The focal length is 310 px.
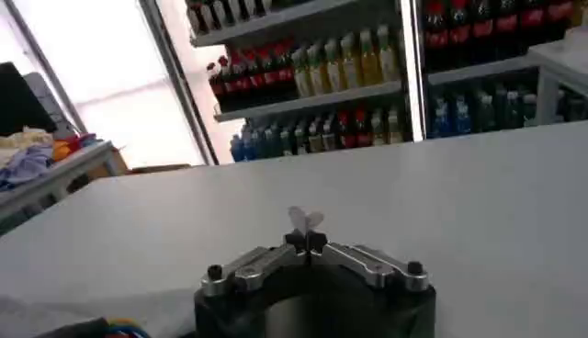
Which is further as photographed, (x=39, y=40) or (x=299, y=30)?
(x=39, y=40)

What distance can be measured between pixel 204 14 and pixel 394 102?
94.4 cm

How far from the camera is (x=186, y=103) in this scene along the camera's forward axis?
7.512 ft

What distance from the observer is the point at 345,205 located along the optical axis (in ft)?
1.405

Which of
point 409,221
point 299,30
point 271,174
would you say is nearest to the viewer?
point 409,221

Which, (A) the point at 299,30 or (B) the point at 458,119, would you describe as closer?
(B) the point at 458,119

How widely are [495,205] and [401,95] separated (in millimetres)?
1145

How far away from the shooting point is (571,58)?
0.734 m

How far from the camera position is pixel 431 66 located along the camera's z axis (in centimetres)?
115.2

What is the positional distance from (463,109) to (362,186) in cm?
94.8

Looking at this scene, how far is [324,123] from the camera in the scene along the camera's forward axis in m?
1.437

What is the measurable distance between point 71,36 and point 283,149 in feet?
6.924

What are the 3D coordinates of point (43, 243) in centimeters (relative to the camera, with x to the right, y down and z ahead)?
(-48.1, 13.1, 57.0)

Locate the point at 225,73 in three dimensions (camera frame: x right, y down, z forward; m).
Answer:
(-0.336, -0.474, 1.417)

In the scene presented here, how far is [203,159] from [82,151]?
1.196 metres

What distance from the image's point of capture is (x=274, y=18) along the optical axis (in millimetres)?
1228

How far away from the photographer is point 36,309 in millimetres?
394

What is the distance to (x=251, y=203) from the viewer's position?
50.3 cm

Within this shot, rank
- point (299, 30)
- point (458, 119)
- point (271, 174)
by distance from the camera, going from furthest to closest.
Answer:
point (299, 30) → point (458, 119) → point (271, 174)

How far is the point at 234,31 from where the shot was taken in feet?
4.267

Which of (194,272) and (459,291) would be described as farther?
(194,272)

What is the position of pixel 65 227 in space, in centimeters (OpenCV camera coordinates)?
(-47.3, 10.7, 61.4)

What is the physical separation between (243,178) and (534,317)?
474 millimetres
